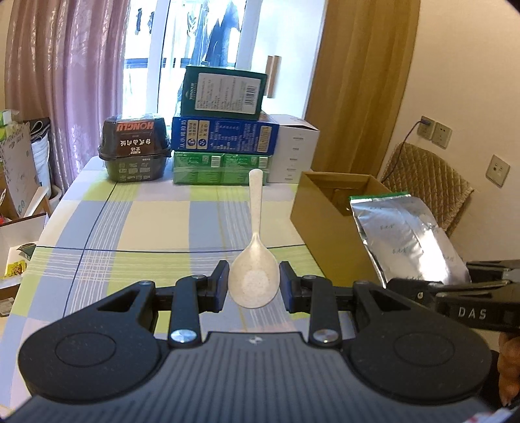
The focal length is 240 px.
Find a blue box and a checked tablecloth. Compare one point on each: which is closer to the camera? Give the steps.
Blue box: pixel (224, 137), depth ≈ 60.7 cm
Checked tablecloth: pixel (130, 234), depth ≈ 45.4 cm
Comparison: 45.4 < 60.7
Closer to the camera: checked tablecloth
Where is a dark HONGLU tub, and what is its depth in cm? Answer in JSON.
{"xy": [135, 151], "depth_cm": 55.7}
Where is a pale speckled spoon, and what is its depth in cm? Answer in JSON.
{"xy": [253, 277], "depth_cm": 15.1}
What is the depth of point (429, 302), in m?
0.13
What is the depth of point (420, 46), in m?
0.73
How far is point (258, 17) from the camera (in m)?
1.21
